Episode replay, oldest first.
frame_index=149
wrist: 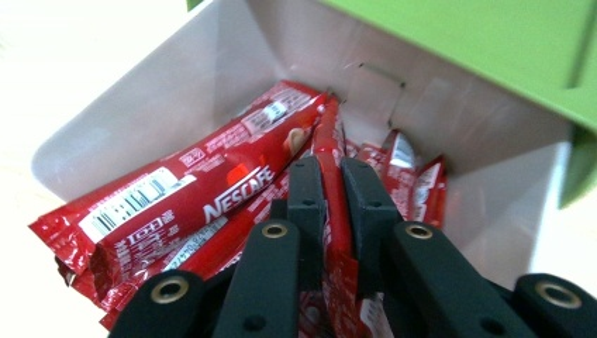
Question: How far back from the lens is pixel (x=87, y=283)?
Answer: 9.5 centimeters.

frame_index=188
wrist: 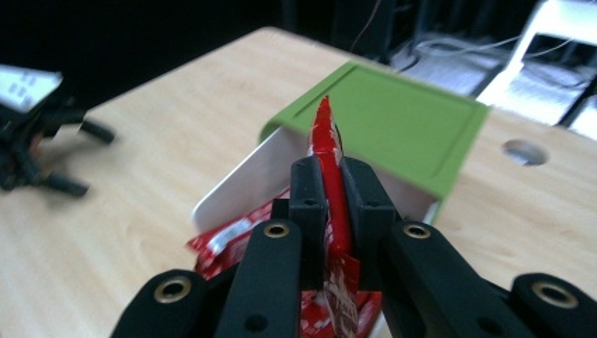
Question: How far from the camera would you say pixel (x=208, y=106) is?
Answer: 48.5 centimeters.

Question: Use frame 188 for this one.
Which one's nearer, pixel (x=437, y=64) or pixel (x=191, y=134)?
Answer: Pixel (x=191, y=134).

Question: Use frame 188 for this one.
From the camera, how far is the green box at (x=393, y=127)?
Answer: 23.9 centimeters.

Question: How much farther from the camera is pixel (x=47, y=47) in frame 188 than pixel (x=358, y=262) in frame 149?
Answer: 74.6 centimeters.

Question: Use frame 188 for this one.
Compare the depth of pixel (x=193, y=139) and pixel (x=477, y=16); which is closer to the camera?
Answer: Pixel (x=193, y=139).

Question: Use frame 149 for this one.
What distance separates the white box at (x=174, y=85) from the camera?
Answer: 12.4 centimeters.

